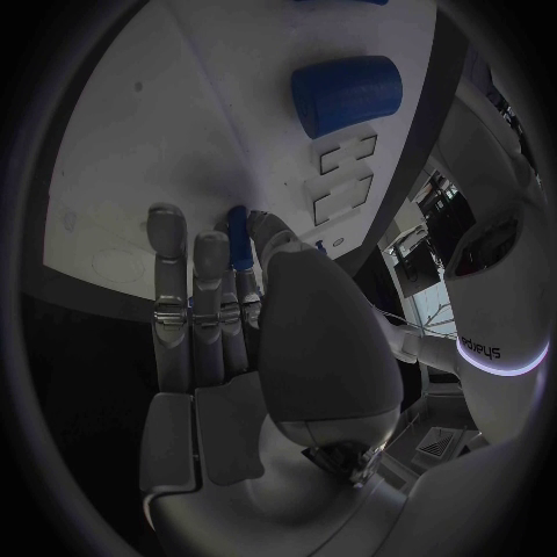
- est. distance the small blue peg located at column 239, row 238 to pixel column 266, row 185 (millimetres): 46
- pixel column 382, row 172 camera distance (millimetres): 151
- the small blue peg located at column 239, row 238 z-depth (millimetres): 108
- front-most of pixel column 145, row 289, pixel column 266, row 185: pixel column 266, row 185
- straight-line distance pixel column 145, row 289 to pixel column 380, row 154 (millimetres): 318
